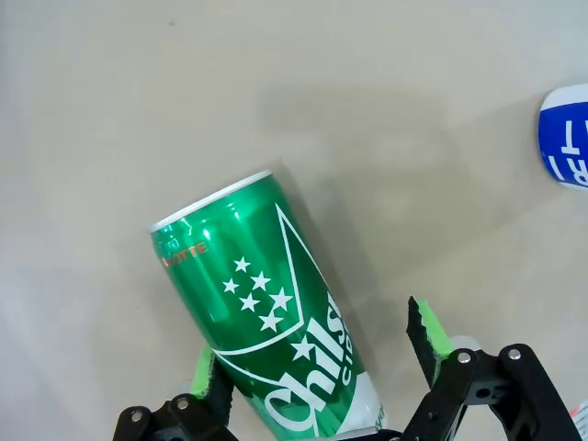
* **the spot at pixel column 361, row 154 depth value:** 14 cm
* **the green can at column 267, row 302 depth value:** 10 cm
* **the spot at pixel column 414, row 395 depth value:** 17 cm
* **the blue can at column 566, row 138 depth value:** 11 cm
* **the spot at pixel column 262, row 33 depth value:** 13 cm
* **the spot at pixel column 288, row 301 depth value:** 10 cm
